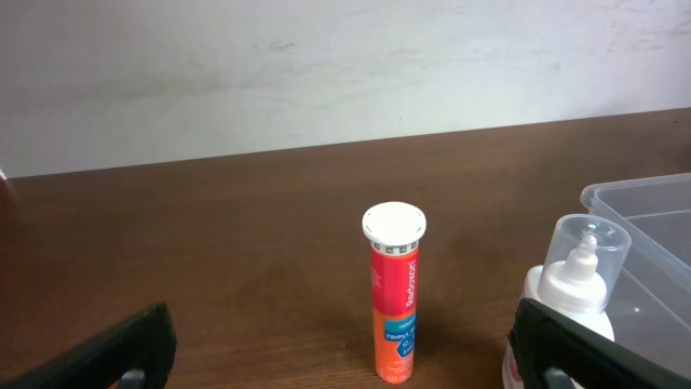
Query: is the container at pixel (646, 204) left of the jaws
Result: No
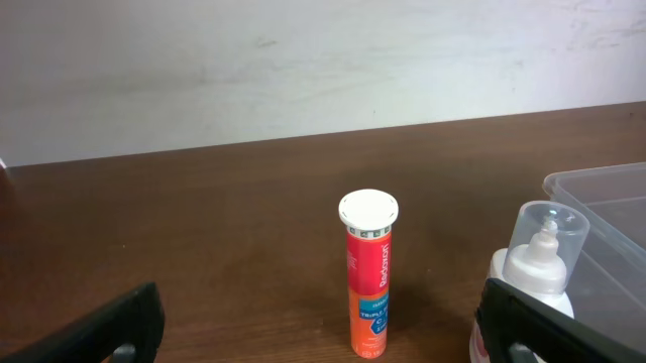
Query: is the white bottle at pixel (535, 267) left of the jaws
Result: No
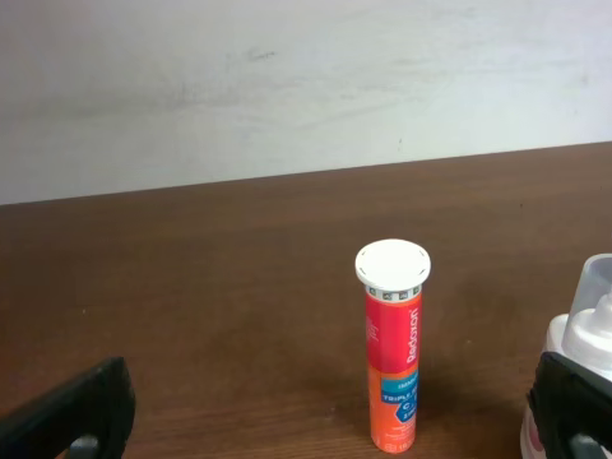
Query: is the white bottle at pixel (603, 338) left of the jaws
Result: No
